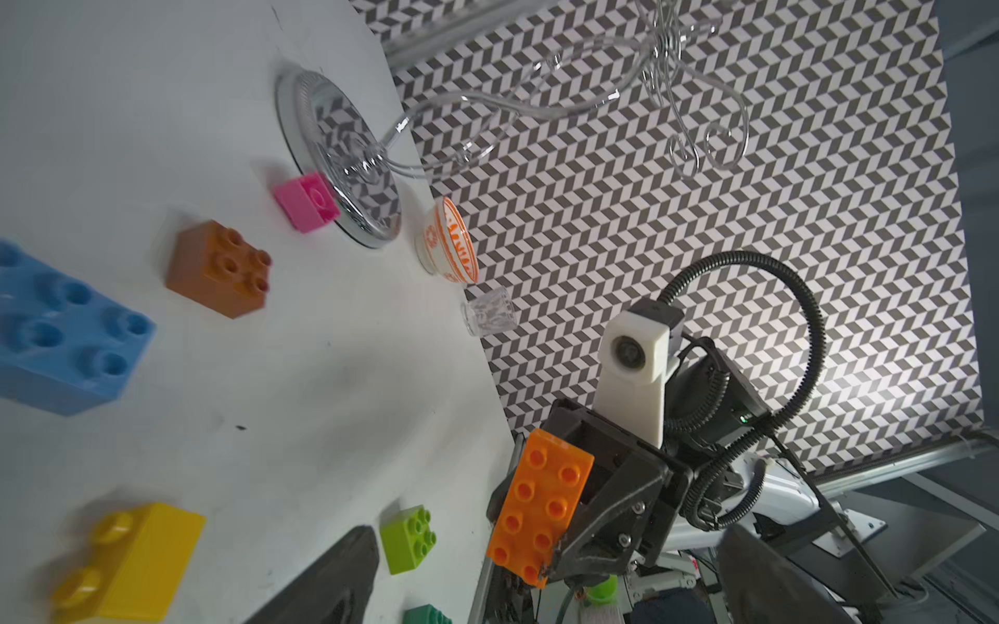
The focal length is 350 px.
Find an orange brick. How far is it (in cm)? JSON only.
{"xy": [553, 469], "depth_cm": 15.6}
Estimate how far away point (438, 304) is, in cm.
52.4
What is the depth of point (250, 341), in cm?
19.5
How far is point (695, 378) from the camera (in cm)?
25.6
